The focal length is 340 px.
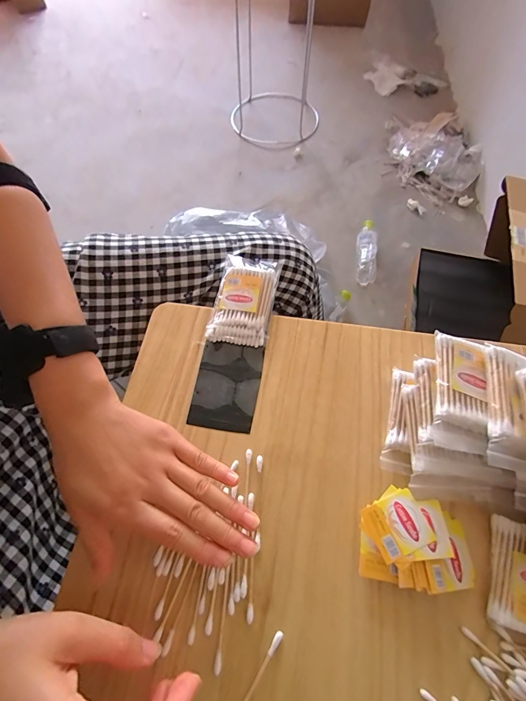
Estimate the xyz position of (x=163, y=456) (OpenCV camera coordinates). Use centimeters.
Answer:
(-7.7, 8.1, 26.4)

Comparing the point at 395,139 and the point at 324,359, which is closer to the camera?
the point at 324,359

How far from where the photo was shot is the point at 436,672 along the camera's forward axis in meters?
0.24

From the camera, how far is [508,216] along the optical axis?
0.69m

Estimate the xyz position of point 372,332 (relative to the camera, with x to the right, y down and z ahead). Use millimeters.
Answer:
(114, -19, 358)

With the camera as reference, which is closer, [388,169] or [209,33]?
[388,169]

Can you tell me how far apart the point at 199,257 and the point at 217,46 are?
170.6 centimetres

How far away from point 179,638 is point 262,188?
1262 millimetres

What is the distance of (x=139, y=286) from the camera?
0.38m

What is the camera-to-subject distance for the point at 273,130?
135.9 centimetres

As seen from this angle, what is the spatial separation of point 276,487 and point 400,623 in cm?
12.8

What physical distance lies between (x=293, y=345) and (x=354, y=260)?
776mm

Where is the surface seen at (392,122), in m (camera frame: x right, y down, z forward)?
(0.506, -0.893, 1.344)

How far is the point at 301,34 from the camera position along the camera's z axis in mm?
1717

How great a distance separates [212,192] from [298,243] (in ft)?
3.08

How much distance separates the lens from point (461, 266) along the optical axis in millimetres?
951

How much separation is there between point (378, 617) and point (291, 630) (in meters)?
0.06

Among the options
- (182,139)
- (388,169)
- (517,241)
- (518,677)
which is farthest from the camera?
(182,139)

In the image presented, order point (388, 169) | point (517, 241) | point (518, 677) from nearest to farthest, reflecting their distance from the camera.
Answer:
point (518, 677)
point (517, 241)
point (388, 169)

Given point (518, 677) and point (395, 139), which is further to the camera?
point (395, 139)

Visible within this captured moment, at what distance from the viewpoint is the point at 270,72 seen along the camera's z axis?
1.72 metres

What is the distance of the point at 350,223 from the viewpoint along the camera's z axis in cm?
110.7

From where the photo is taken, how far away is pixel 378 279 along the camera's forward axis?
3.422 ft
